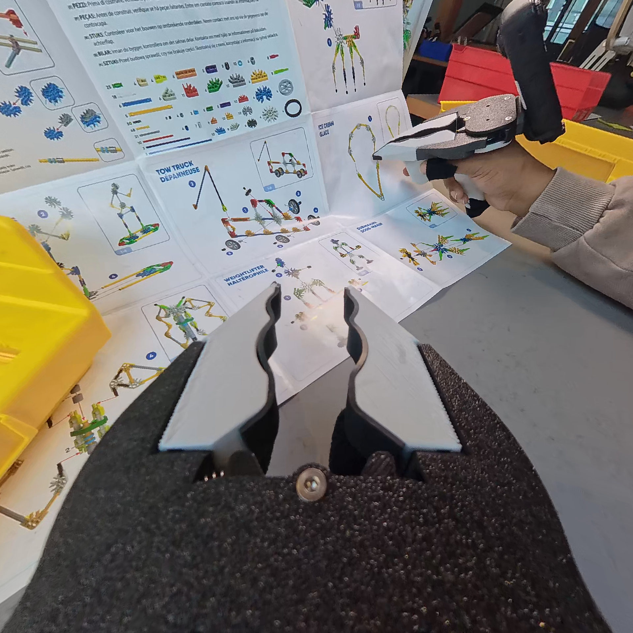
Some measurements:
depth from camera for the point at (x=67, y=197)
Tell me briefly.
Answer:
The point at (x=67, y=197) is at a depth of 220 mm.
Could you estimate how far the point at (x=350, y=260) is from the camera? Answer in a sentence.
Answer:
From the lens, the point at (x=350, y=260) is about 302 mm away.
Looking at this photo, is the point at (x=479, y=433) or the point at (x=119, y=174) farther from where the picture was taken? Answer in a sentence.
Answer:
Between the point at (x=119, y=174) and the point at (x=479, y=433), the one that lies farther from the camera is the point at (x=119, y=174).
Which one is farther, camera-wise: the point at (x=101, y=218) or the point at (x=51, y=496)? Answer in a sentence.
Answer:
Between the point at (x=101, y=218) and the point at (x=51, y=496), the one lying at greater depth is the point at (x=101, y=218).
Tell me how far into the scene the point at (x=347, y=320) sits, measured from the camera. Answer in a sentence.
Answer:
From where the picture was taken, the point at (x=347, y=320) is about 131 mm away.
